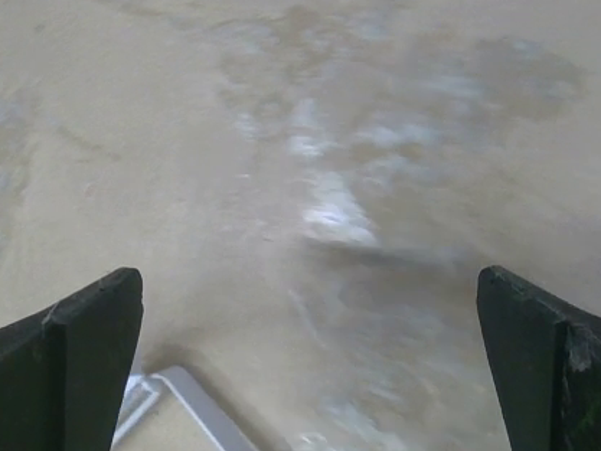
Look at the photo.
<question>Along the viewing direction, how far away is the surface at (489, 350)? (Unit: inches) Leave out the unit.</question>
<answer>5.5</answer>
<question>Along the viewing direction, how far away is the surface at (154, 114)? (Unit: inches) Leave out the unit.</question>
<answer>8.8</answer>
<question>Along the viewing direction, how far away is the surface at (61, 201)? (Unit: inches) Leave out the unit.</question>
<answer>9.4</answer>
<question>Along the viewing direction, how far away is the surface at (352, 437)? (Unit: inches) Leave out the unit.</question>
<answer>7.9</answer>
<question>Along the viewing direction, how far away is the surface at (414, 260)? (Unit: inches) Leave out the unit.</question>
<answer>7.6</answer>
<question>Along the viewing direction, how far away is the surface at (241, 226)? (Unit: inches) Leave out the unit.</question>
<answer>8.4</answer>
